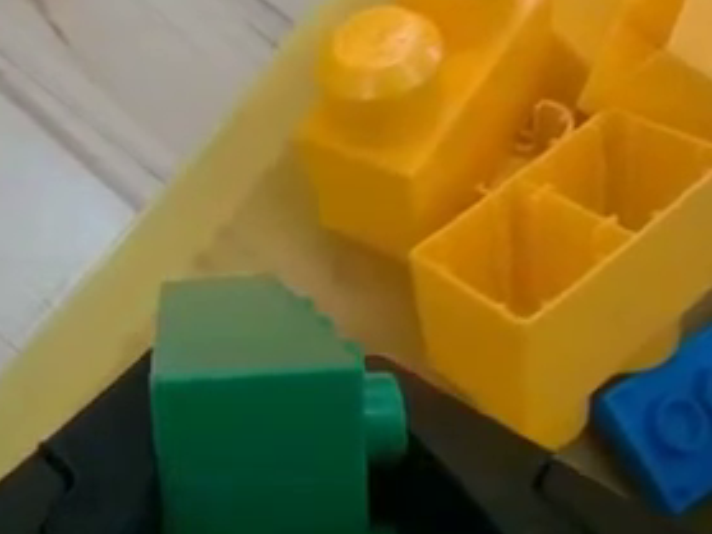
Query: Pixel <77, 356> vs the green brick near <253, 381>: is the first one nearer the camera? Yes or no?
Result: no
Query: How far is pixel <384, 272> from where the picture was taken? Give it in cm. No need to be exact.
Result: 23
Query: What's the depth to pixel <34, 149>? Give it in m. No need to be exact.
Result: 0.21
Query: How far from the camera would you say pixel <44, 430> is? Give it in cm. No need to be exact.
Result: 19
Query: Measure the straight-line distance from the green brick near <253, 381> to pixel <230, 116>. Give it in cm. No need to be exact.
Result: 16
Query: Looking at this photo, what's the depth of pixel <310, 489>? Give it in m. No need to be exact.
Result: 0.08
